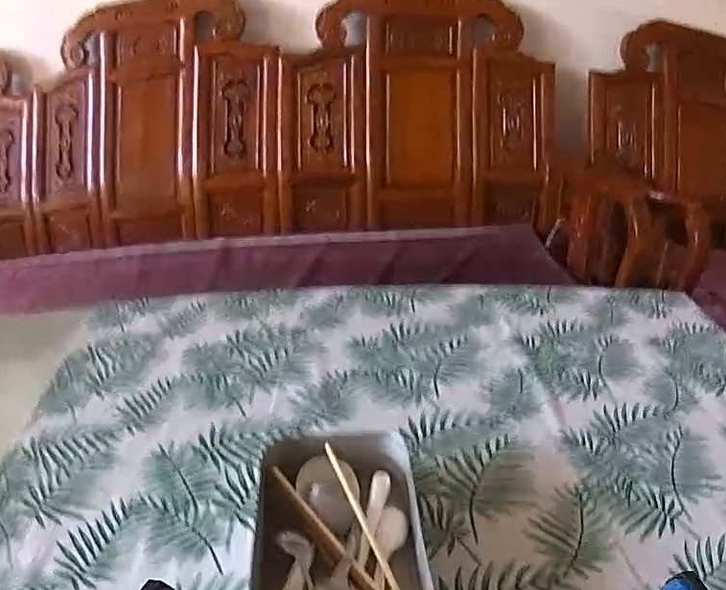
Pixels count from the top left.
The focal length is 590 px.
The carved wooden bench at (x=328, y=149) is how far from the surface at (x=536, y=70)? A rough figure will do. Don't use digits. Twenty-three inches.
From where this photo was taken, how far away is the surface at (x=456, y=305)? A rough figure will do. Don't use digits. Thirty-three inches.
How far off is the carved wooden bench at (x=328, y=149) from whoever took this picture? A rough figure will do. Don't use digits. Fifty-eight inches.
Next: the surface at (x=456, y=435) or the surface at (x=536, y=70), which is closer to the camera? The surface at (x=456, y=435).
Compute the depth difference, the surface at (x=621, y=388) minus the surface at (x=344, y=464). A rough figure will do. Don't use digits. Six inches.
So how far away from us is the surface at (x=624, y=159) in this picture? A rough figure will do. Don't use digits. Fifty-eight inches.
